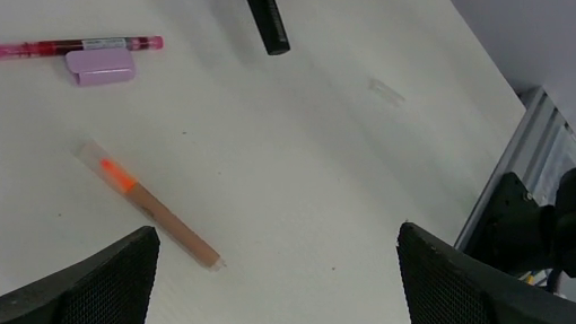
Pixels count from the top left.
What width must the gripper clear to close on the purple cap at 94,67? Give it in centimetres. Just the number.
2.2
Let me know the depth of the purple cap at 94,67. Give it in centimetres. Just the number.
29.0
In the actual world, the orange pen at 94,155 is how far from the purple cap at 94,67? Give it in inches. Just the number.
2.3
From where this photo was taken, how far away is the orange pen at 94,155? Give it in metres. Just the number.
0.288
